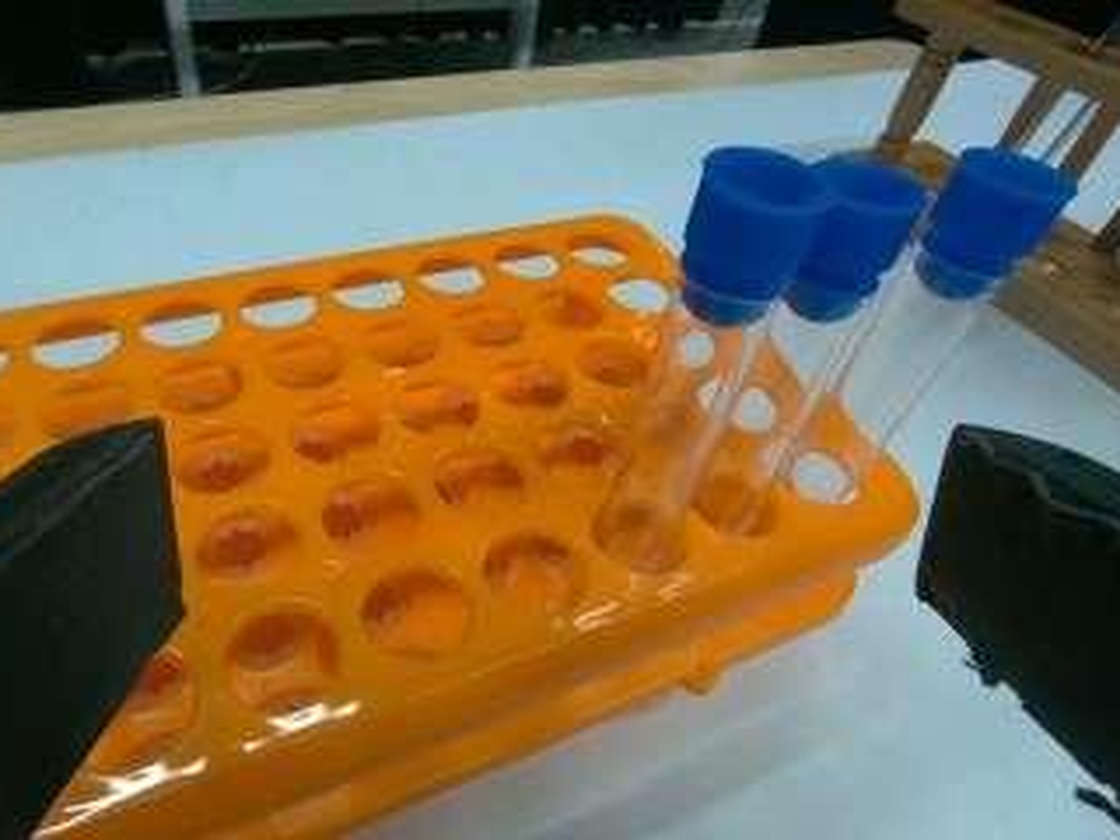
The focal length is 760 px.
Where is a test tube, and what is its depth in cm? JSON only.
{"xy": [1002, 197], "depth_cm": 10.8}
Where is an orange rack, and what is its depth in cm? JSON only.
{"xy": [390, 393], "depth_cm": 16.4}
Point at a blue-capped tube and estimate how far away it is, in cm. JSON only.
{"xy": [880, 201], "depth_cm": 10.3}
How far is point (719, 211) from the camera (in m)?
0.092
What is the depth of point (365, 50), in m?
2.056
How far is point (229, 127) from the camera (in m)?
0.394
